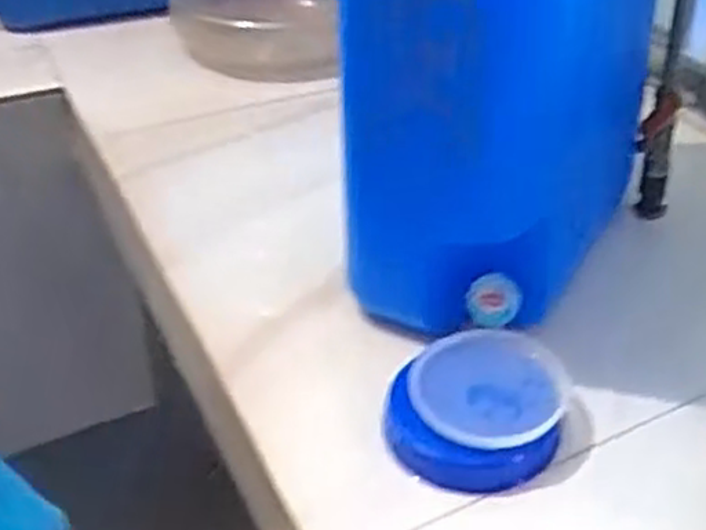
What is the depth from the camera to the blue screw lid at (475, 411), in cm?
66.2
